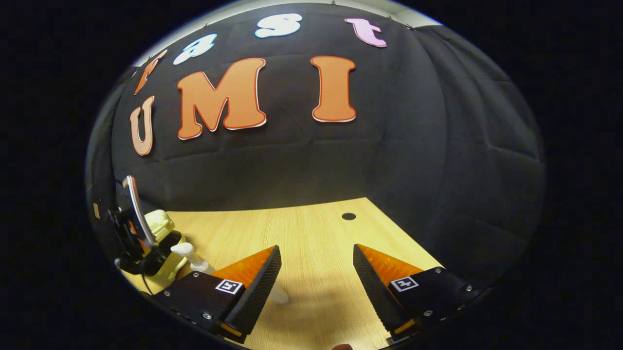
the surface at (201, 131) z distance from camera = 42 centimeters.
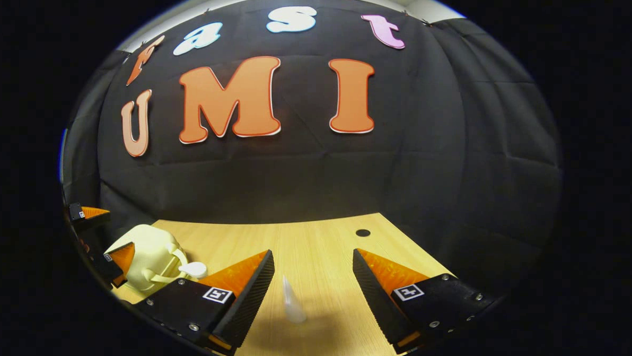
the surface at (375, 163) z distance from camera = 59 centimeters.
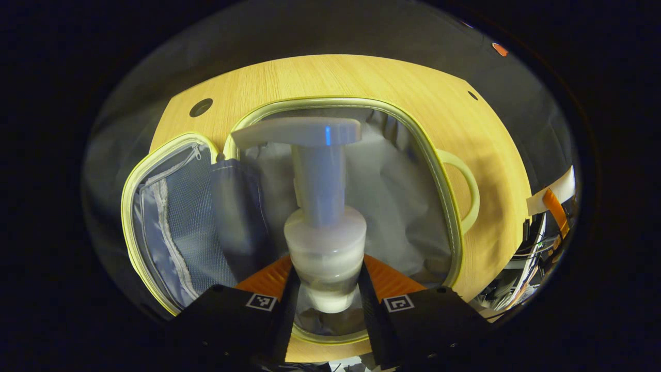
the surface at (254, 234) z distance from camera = 15 centimeters.
